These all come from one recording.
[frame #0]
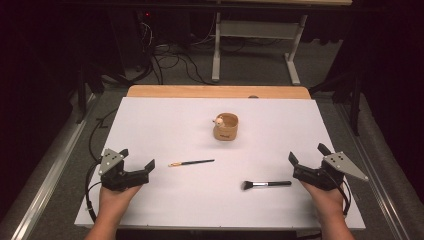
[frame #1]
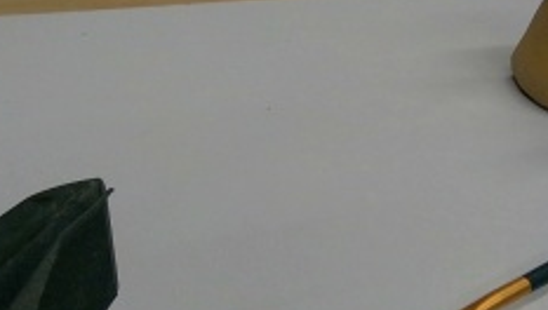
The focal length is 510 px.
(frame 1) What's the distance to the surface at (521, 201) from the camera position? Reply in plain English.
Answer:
Its depth is about 24.5 cm.
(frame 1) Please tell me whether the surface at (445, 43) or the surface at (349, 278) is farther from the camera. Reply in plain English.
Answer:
The surface at (445, 43) is deeper.
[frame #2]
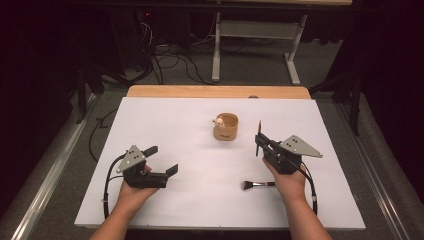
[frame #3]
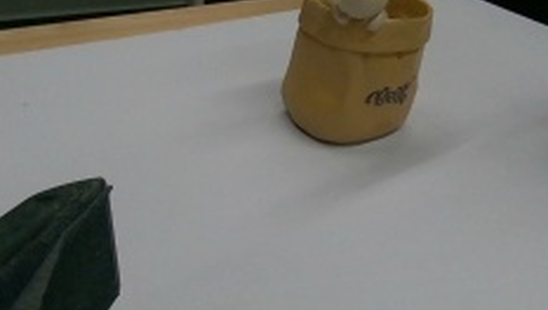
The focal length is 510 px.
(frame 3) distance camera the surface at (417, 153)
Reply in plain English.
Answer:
Somewhere near 31.2 cm.
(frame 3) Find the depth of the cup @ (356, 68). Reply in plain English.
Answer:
It's about 28.2 cm away.
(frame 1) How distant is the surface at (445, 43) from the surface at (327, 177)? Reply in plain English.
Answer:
About 19.0 cm.
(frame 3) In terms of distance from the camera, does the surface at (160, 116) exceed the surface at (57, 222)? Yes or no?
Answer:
yes
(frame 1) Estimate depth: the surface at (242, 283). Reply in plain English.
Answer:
I'd estimate 20.1 cm.
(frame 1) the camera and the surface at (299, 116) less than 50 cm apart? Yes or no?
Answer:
yes
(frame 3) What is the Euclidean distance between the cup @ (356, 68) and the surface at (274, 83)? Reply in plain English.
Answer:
10.6 cm
